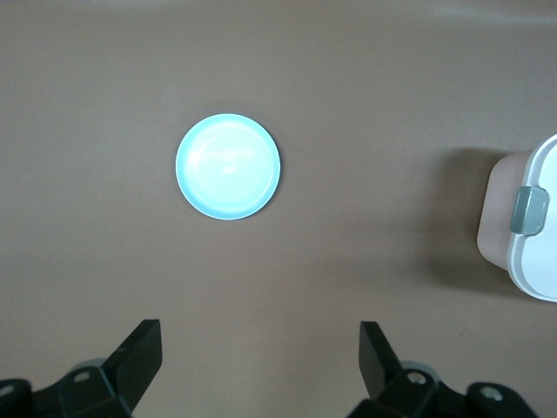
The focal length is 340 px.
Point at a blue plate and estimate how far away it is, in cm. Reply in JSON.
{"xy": [228, 166], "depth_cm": 60.7}
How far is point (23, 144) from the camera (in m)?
0.621
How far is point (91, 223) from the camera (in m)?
0.631
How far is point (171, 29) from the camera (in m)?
0.593
